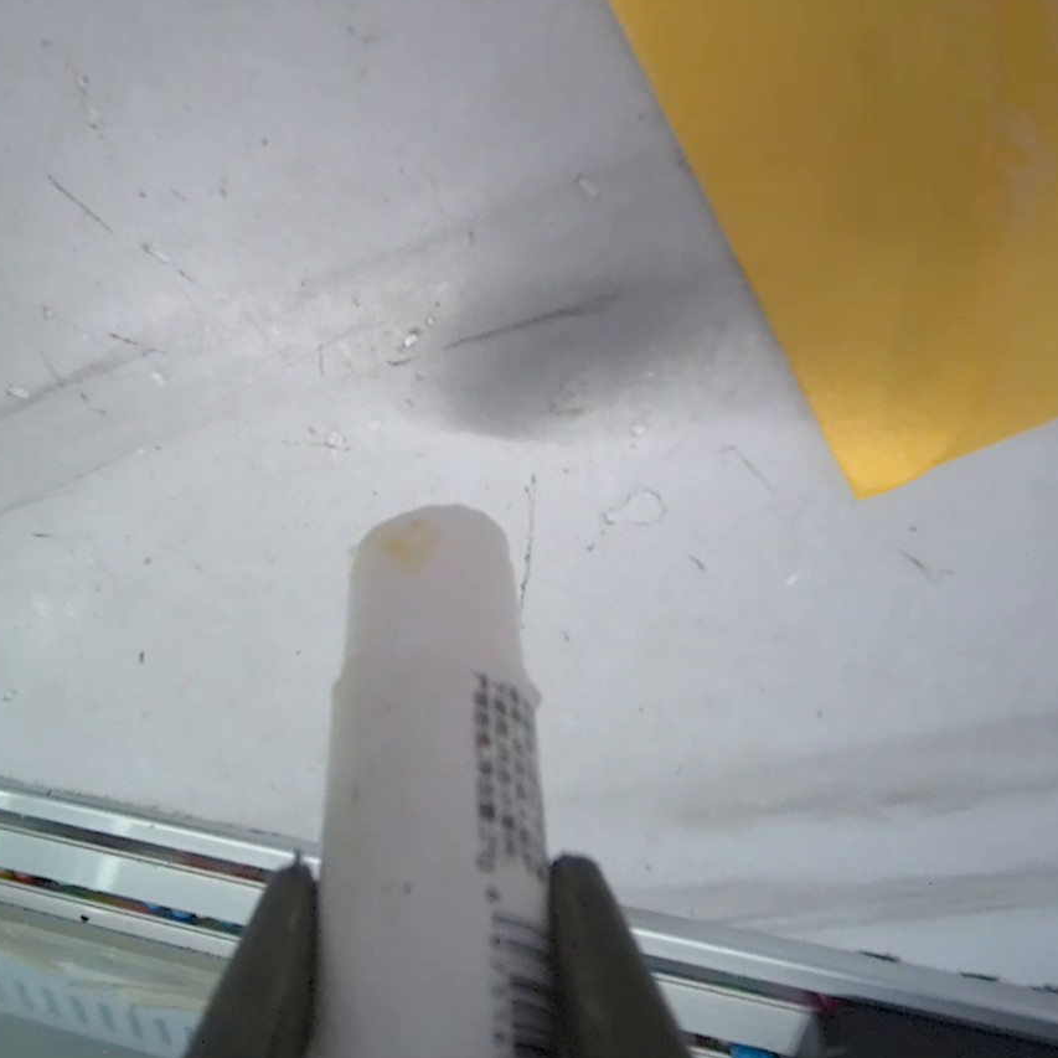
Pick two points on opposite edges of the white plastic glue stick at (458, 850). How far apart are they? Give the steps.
Actual span ≈ 2.2 cm
Edge pixels: (323, 850), (546, 850)
Span in the image = 546 - 323 = 223 px
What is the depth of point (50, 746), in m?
0.221
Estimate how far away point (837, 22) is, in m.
0.103
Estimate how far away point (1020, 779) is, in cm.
15.7
